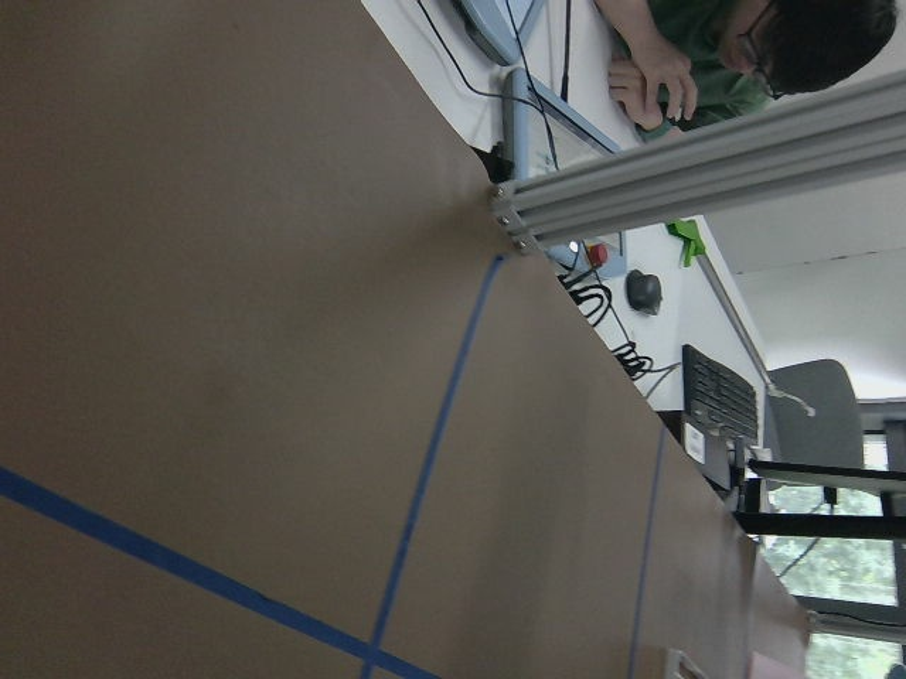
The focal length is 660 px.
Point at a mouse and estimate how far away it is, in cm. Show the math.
Position in the image: (643, 286)
Edge pixels: (644, 273), (644, 311)
Size in the image = 311 - 273 = 38 px
Actual size ≈ 6.4 cm
Distance = focal length * actual size / size in the image = 660 * 6.4 / 38 = 111.2 cm
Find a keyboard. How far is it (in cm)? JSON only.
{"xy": [718, 396], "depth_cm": 133.3}
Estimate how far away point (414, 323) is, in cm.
50.5
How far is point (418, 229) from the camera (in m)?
0.52
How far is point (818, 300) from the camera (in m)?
2.34
